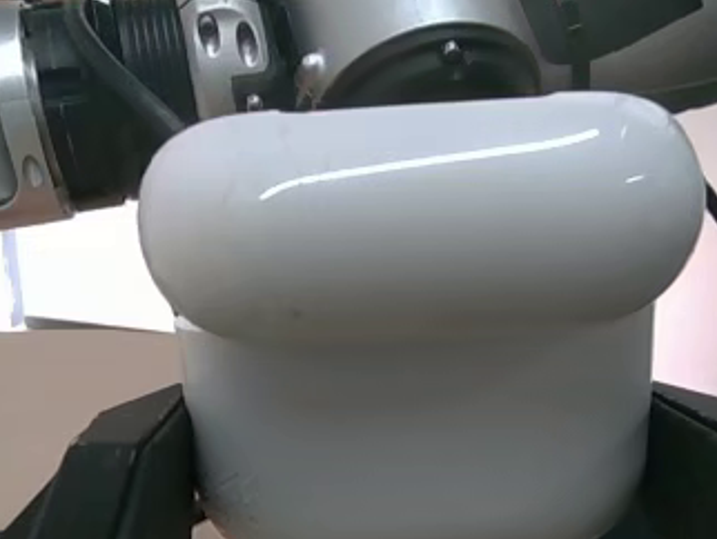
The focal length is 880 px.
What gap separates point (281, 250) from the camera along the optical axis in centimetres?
7.5

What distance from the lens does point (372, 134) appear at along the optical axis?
7.8cm

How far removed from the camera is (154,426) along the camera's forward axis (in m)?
0.087

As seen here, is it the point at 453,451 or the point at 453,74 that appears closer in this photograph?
the point at 453,451

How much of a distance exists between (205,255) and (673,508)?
55 millimetres

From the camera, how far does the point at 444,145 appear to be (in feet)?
0.253

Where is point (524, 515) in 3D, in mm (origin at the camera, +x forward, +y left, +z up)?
(91, -18, -26)

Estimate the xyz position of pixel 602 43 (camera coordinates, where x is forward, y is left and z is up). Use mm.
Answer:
(257, -69, 63)

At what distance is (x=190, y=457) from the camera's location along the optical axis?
96 millimetres

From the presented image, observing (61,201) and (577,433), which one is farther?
(61,201)

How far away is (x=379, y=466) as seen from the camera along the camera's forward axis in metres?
0.089

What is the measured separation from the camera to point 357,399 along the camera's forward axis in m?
0.086

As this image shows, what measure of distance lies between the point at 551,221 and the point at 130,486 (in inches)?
1.69

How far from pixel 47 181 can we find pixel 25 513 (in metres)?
0.177

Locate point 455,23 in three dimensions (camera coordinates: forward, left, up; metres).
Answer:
(0.217, -0.023, 0.058)

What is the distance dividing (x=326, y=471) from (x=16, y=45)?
0.580 ft

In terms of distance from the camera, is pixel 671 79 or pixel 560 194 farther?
pixel 671 79

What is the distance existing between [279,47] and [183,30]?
0.025m

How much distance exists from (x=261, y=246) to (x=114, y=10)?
17.5 cm

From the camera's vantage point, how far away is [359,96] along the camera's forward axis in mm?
224

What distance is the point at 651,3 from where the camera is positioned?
252 millimetres
